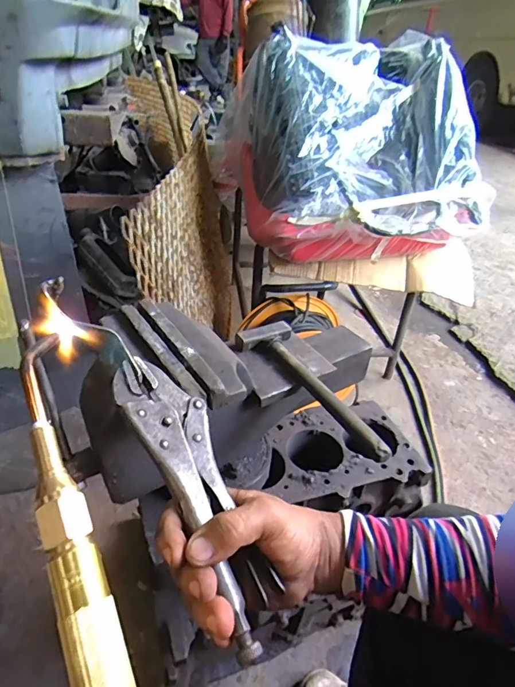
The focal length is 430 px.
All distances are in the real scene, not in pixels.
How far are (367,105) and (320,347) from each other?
66.6cm

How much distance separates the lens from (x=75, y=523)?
0.239 metres

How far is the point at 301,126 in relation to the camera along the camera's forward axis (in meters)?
0.896

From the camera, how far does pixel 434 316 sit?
5.612 ft

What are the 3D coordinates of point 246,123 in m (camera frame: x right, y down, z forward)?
(-0.030, -0.583, 1.143)

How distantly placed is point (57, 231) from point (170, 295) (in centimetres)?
34.6

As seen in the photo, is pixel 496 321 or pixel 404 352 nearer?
pixel 404 352

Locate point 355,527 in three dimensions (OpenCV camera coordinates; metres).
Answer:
(0.073, 0.137, 0.319)

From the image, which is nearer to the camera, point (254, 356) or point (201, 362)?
point (201, 362)

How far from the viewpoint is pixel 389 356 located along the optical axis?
1372 mm

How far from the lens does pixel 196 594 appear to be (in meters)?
0.259

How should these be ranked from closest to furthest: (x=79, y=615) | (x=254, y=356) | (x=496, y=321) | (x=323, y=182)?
(x=79, y=615) < (x=254, y=356) < (x=323, y=182) < (x=496, y=321)

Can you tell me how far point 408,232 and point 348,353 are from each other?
358 mm

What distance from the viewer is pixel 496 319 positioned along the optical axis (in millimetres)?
1687

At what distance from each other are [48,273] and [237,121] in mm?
638

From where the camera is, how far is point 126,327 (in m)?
0.515

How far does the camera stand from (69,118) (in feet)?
3.807

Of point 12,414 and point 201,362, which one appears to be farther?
point 12,414

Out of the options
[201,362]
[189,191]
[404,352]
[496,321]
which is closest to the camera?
[201,362]

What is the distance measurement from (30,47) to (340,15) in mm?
1826

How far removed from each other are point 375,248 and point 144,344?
0.677m

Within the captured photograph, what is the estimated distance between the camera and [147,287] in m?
0.791

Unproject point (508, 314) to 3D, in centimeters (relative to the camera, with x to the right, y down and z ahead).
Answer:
(100.5, -11.6, 172.3)
